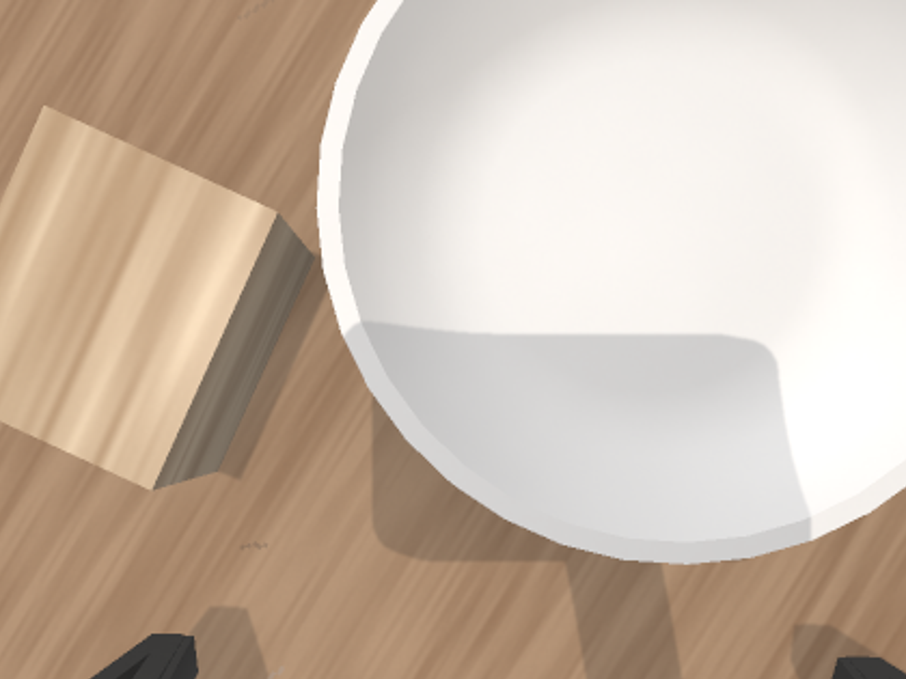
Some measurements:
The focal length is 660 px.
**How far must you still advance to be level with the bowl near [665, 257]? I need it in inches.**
The bowl near [665, 257]: 1.2 in.

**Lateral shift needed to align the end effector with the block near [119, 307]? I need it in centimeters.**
I'd say 5.1 cm to the left.

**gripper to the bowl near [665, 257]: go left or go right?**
Right, that's it.

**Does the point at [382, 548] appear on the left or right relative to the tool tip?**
Left, as far as I can tell.

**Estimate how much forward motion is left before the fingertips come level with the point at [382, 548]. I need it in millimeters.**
Roughly 19 mm.

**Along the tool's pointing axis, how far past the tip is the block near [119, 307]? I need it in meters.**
0.006 m from the fingertips.

